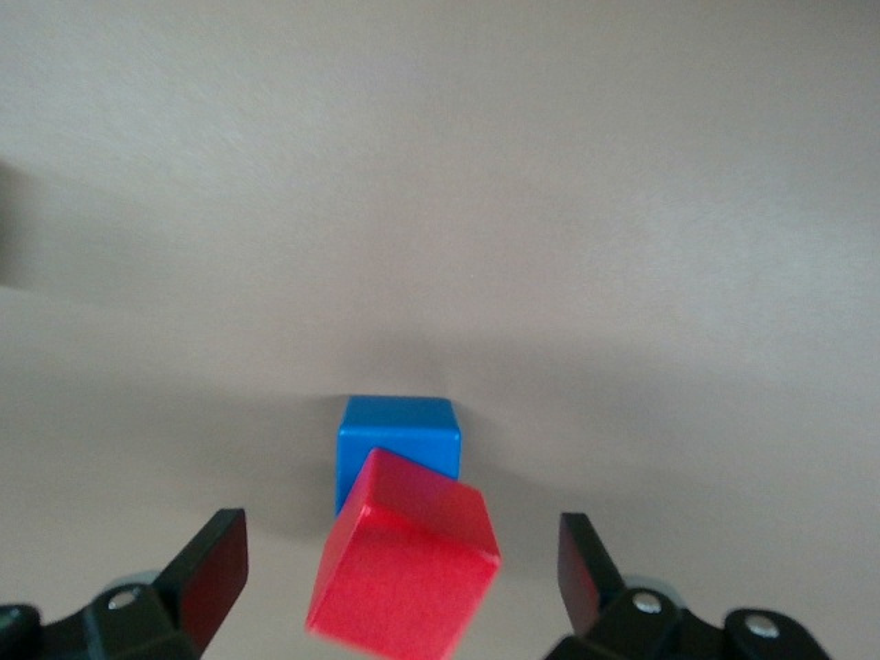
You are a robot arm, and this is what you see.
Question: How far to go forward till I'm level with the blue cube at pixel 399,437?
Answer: For the fingertips to be even with the blue cube at pixel 399,437, the arm must advance 5.1 cm.

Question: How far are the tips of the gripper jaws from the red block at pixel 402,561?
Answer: From the end effector fingertips to the red block at pixel 402,561 it is 1.1 cm.

